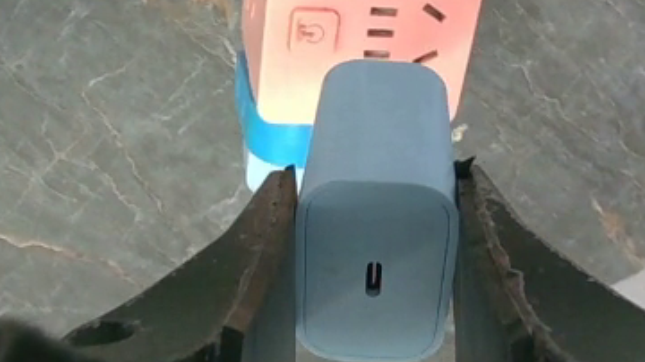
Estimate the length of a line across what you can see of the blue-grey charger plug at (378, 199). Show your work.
Actual size ≈ 5.7 cm
Edge pixels: (371, 361), (384, 62)
Size in pixels = sqrt((384 - 371)^2 + (361 - 62)^2) = 299 px
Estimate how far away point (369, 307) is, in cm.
13.0
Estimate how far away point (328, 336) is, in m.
0.13
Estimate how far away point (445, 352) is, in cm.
42.4
